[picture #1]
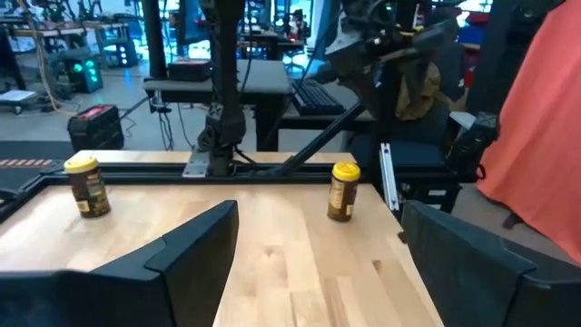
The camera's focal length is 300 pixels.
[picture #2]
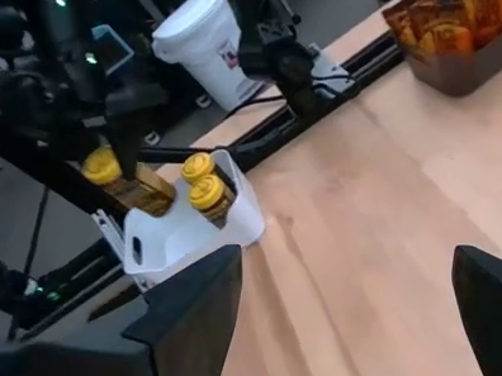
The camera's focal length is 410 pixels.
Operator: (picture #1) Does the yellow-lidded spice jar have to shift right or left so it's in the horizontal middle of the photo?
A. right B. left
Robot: A. right
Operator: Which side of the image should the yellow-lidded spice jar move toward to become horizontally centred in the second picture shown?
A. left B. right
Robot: B. right
